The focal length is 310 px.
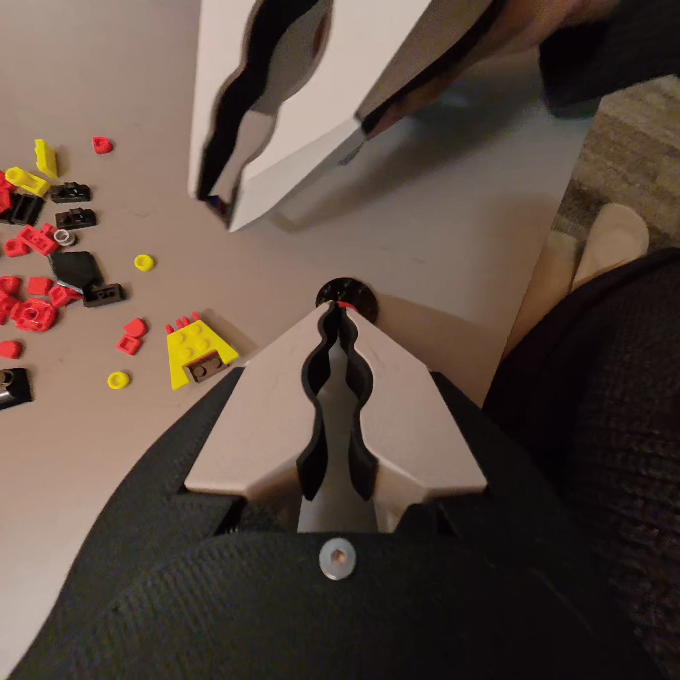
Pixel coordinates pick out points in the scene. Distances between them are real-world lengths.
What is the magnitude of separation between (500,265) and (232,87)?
153mm

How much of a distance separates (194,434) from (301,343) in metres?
0.045

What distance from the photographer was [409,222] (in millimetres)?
179

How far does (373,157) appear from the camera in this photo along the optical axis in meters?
0.185

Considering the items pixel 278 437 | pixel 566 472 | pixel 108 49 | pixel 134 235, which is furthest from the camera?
pixel 108 49

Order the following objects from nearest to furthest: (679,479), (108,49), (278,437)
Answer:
(278,437), (679,479), (108,49)

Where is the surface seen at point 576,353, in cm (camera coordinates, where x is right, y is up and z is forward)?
(12.0, -0.7, 15.8)

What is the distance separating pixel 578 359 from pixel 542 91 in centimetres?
18.1

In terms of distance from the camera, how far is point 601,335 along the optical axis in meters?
0.154

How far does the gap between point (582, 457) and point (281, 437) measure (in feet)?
0.397

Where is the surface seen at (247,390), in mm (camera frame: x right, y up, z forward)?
(-26, -14, 89)

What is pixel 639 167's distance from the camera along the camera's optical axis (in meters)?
1.113

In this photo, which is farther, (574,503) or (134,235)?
(134,235)

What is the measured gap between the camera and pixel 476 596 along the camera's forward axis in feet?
0.148

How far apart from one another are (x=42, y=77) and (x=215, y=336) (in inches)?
7.03

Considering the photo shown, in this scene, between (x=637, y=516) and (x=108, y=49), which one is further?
(x=108, y=49)

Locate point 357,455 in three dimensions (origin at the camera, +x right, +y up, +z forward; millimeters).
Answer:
(4, -28, 75)

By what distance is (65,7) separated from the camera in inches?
7.30

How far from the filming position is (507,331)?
0.170 meters

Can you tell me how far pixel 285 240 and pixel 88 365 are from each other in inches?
4.39

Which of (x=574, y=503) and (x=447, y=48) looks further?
(x=574, y=503)

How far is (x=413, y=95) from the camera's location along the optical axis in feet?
0.405

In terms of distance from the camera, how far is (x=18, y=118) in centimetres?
16.8
